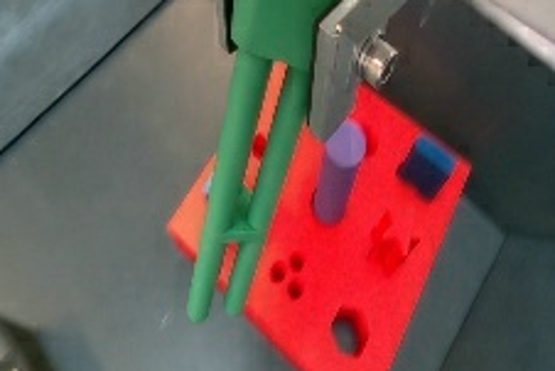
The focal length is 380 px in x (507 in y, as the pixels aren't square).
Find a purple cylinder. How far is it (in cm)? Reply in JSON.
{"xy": [345, 151], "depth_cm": 30.5}
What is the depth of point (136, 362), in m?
0.389
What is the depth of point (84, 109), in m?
0.498
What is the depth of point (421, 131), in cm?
42.4
